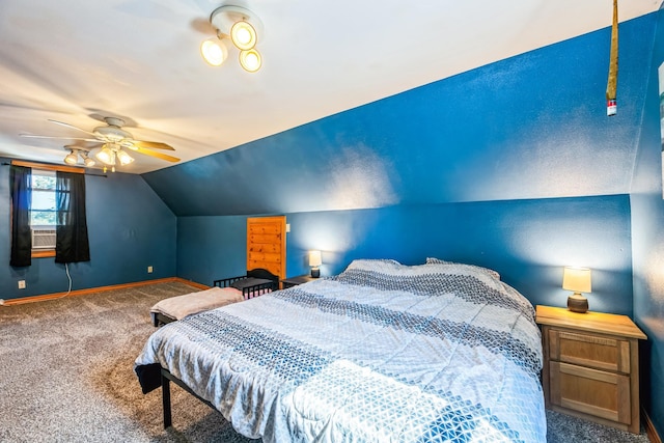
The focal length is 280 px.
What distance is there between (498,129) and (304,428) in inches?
89.8

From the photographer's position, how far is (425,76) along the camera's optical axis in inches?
76.3

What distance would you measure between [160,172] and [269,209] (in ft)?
7.78

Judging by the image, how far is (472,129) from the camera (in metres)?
2.22

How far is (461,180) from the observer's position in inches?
104

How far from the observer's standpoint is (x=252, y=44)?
1321 mm

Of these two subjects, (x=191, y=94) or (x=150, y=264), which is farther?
(x=150, y=264)

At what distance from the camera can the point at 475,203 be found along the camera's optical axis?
9.07 feet

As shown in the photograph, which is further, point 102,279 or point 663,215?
point 102,279

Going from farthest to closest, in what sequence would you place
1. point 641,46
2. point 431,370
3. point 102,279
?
point 102,279 → point 641,46 → point 431,370

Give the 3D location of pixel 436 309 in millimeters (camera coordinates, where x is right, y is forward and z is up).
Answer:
(754, 2035, -637)

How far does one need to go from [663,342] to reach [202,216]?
607 centimetres

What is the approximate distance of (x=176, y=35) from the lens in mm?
1518

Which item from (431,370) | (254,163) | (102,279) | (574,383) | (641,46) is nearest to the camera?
(431,370)

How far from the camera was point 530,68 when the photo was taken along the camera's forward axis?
5.78 ft

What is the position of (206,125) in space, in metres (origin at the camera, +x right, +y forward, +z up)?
(-1.26, 2.84, 0.97)

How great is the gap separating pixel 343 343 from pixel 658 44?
88.1 inches

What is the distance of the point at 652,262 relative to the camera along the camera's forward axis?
69.3 inches

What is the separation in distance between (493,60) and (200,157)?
3734 mm

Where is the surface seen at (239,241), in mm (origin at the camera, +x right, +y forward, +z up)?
(-1633, 4953, -347)

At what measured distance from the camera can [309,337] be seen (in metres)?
1.57

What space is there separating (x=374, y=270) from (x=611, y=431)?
1.95 meters

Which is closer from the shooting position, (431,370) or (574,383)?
(431,370)
